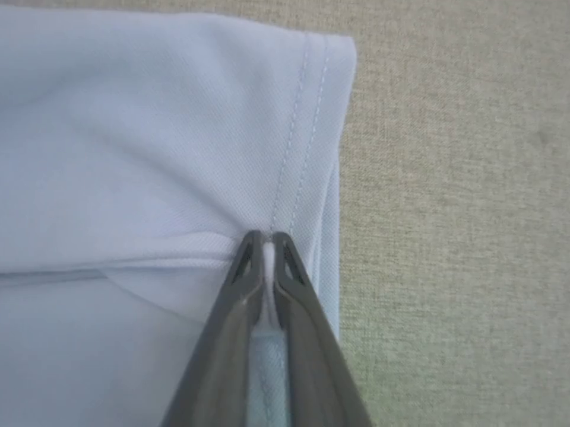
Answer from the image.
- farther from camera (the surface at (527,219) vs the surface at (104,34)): the surface at (527,219)
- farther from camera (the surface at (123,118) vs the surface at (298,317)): the surface at (123,118)
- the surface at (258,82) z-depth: 0.104 m
